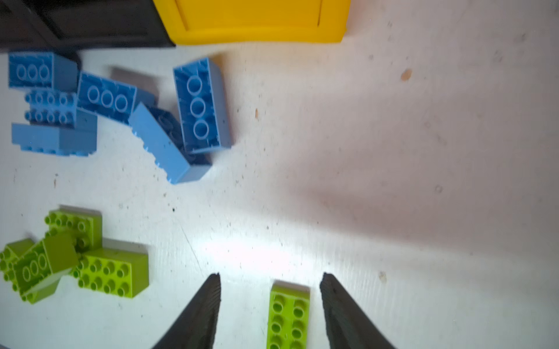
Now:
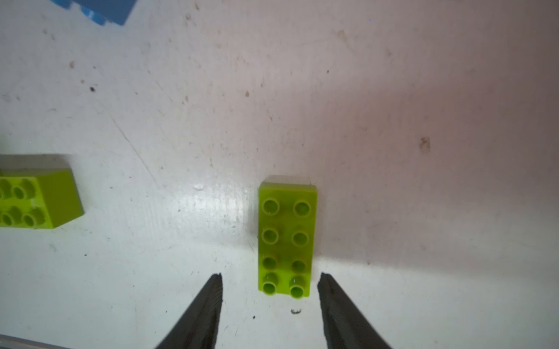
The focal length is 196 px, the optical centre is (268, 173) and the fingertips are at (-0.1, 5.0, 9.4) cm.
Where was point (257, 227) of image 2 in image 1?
[267, 319]
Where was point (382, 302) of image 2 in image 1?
out of view
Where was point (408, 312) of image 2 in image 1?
out of view
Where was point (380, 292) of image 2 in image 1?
out of view
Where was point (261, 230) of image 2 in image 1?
[270, 323]
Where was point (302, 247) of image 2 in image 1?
[297, 340]
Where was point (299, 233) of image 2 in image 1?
[295, 329]
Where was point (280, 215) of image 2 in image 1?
[283, 314]
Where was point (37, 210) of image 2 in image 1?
[125, 284]
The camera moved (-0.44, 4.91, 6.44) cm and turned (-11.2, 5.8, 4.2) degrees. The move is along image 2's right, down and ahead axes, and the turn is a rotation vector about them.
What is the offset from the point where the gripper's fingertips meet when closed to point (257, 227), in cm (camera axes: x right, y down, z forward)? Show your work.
Match in image 1: (267, 319)
Lens distortion: small, but non-square pixels can throw off triangulation
Depth by eye ≈ 12.2 cm
Right of the camera ≈ -0.7 cm
Down from the camera ≈ 3.1 cm
Offset = (right, down, depth) − fingertips = (-0.7, 3.1, 12.2) − (-0.1, 5.0, 9.4) = (-0.6, -1.9, 2.8) cm
Between the fingers? no
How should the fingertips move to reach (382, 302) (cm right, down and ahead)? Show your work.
Match in image 1: out of view, so can't triangulate
Depth by eye ≈ 12.3 cm
Right of the camera ≈ 7.2 cm
Down from the camera ≈ 7.6 cm
Offset = (right, down, depth) − fingertips = (7.2, 7.6, 12.3) − (-0.1, 5.0, 9.4) = (7.3, 2.6, 2.9) cm
Between the fingers? no
